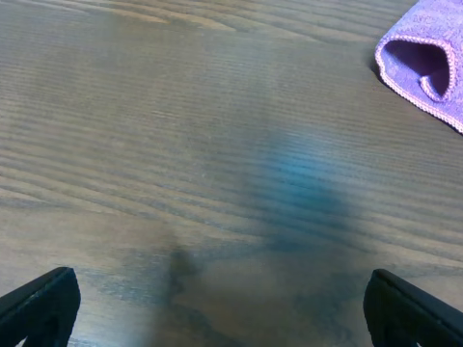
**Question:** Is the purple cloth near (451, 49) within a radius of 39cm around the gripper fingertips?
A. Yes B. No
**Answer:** A

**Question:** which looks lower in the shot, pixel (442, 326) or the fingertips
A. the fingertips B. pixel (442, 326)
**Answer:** B

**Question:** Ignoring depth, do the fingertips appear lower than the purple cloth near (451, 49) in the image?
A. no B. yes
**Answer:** B

